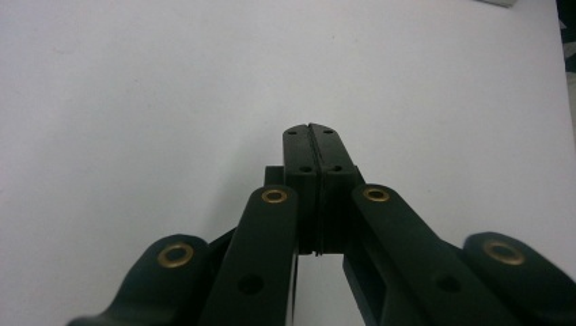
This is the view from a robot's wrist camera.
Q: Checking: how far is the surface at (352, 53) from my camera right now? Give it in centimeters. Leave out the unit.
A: 16.2
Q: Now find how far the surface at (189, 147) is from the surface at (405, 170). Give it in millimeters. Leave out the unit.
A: 100
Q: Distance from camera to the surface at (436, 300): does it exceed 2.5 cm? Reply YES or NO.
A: YES
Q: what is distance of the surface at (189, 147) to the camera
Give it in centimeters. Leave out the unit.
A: 12.5
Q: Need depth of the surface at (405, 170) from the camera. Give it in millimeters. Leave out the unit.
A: 142
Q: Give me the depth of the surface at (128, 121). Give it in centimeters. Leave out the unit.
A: 12.3
